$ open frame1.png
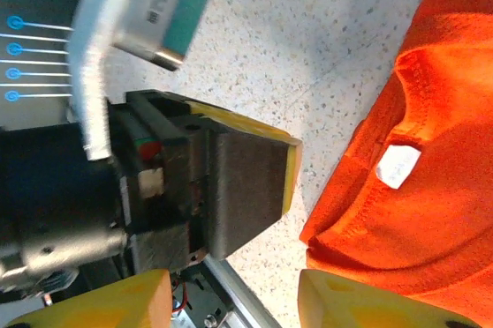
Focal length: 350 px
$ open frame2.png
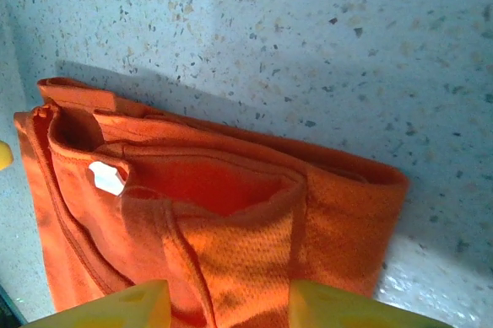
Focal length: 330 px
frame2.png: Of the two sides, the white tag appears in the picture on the left.
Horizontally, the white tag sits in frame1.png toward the right.
